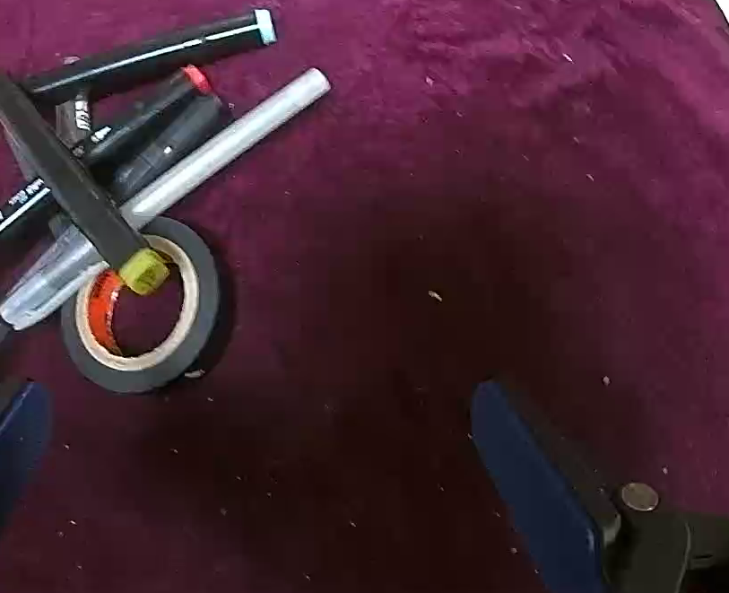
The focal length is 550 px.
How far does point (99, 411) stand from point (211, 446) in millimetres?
45

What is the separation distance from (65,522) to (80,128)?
0.532ft

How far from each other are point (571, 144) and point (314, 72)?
0.094 m

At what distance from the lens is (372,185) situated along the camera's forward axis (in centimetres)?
18.2

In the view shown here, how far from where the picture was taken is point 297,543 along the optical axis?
0.155 meters

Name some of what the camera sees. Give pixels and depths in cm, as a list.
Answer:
- tape roll [151,319]: 18.4 cm

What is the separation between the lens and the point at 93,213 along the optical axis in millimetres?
154

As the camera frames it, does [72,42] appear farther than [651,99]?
Yes

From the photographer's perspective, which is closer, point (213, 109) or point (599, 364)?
point (599, 364)

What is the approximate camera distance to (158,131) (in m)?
0.189

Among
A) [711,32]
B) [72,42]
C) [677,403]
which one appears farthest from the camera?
[72,42]

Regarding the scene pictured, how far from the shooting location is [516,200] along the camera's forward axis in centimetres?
17.1

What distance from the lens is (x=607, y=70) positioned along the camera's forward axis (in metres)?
0.175

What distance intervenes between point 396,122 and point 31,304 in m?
0.144

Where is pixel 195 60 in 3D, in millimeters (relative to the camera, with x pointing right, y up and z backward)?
(-67, 96, -203)

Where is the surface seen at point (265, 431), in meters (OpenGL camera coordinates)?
(-0.029, -0.042, -0.166)

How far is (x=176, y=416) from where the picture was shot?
172 millimetres

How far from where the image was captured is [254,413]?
0.168 metres
